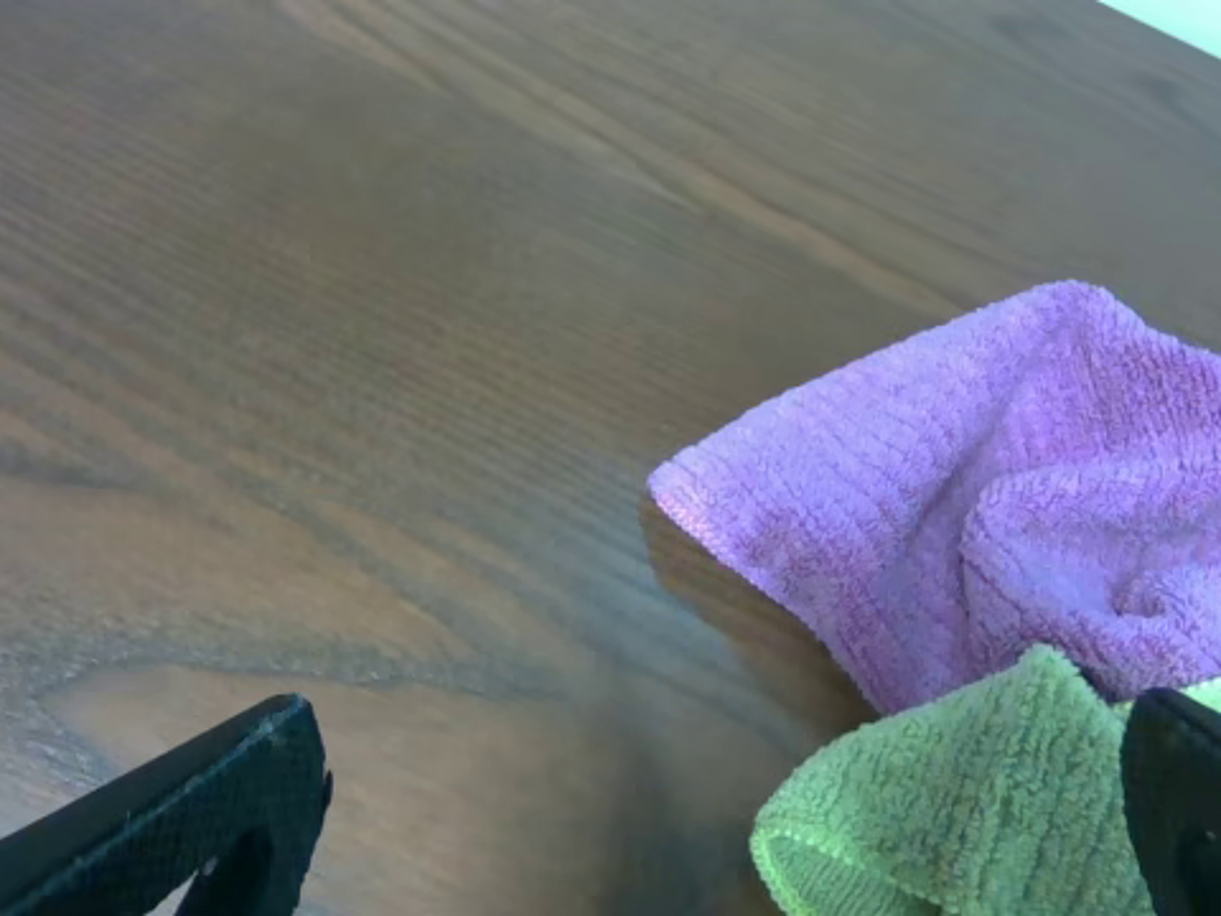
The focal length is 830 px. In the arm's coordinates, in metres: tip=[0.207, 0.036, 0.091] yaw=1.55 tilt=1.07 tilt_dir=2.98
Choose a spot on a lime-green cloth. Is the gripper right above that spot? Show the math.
Lime-green cloth: at (952, 812)
Going straight down, the gripper lands at: (592, 889)
Offset right in the picture: about 0.055 m
Offset up in the picture: about 0.006 m
Picture right, in the arm's axes = (cos(yaw), sin(yaw)) = (cos(1.55), sin(1.55)) = (0.021, 1.000)
Picture up, in the arm's axes = (-sin(yaw), cos(yaw)) = (-1.000, 0.021)
Move = offset right * picture right + offset up * picture up = 0.055 * (0.021, 1.000) + 0.006 * (-1.000, 0.021) = (-0.005, 0.055) m
New position = tip + move = (0.207, 0.036) + (-0.005, 0.055) = (0.202, 0.091) m
Distance to move = sqrt((-0.005)^2 + 0.055^2) = 0.055 m
Lined up (within 0.02 m)? 0.055 >= 0.02, so no
